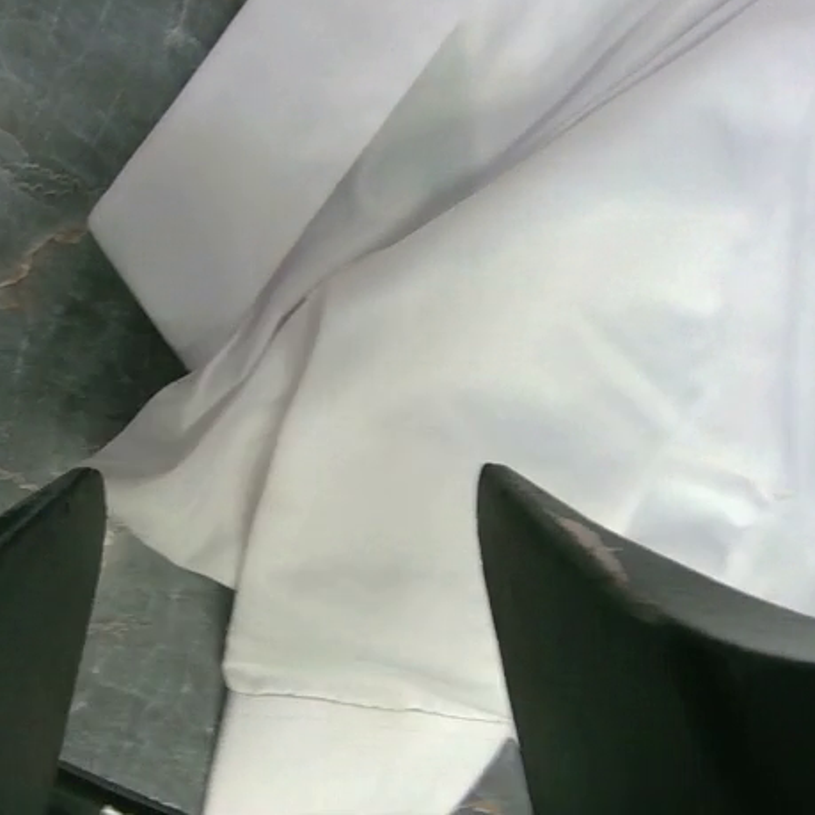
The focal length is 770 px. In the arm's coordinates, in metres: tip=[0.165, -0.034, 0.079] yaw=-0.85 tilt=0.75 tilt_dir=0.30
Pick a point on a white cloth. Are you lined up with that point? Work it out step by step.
White cloth: at (579, 224)
Going straight down, the gripper lands at: (228, 435)
Offset right in the picture ~ 0.102 m
Offset up in the picture ~ 0.050 m
Picture right, in the arm's axes = (cos(yaw), sin(yaw)) = (cos(-0.85), sin(-0.85)) = (0.660, -0.751)
Picture up, in the arm's axes = (-sin(yaw), cos(yaw)) = (0.751, 0.660)
Move = offset right * picture right + offset up * picture up = 0.102 * (0.660, -0.751) + 0.050 * (0.751, 0.660) = (0.105, -0.044) m
Goal = tip + move = (0.165, -0.034) + (0.105, -0.044) = (0.270, -0.078) m
Length of the move = sqrt(0.105**2 + (-0.044)**2) = 0.114 m
Lined up (within 0.02 m)? 0.114 >= 0.02, so no
